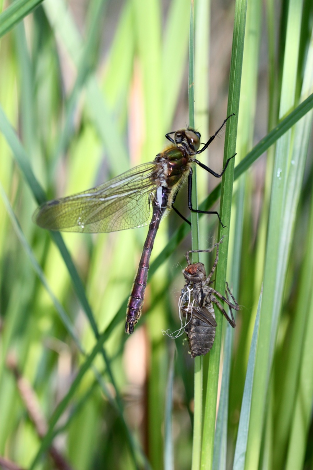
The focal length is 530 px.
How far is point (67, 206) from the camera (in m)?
0.116
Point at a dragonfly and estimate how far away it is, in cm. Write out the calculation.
Pixel: (133, 203)
Endpoints: (58, 230), (233, 114)
Apparent size = √((233 - 58)² + (230 - 114)²) = 210 px
Real size ≈ 4.8 cm
Depth = focal length × real size / apparent size = 530 × 4.8 / 210 = 12.1 cm
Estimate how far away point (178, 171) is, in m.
0.123
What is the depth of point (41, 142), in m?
0.131
